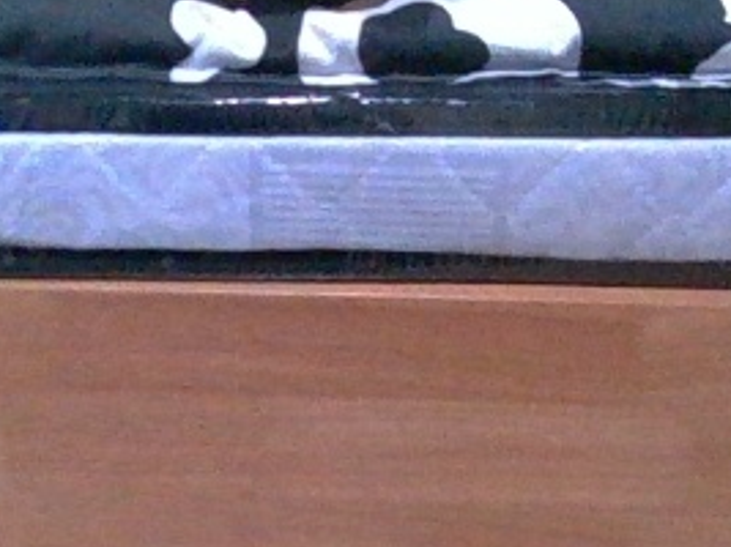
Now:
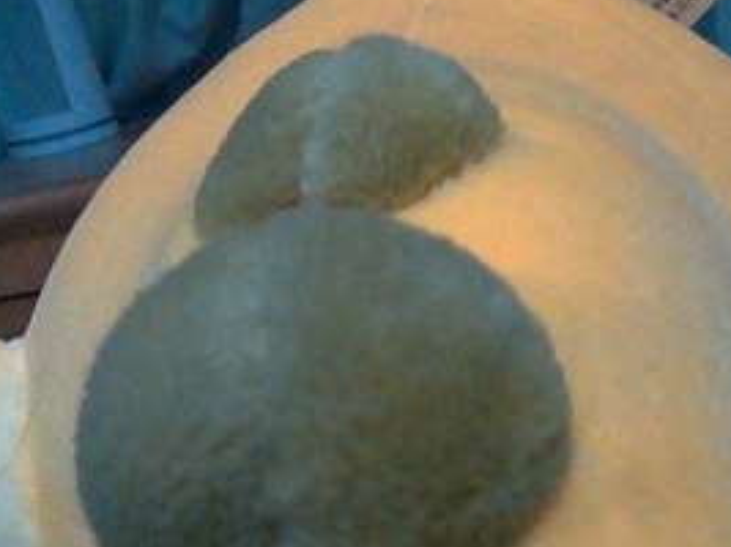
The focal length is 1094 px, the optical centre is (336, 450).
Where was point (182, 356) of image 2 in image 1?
moved
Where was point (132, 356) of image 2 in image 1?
moved
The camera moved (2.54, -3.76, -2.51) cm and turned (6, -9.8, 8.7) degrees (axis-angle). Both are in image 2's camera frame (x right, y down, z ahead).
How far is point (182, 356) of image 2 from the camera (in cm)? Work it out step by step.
In image 1: it moved, so can't triangulate
Estimated depth ≈ 6.1 cm
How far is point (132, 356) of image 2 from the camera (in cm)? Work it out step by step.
In image 1: it moved, so can't triangulate
Estimated depth ≈ 6.3 cm
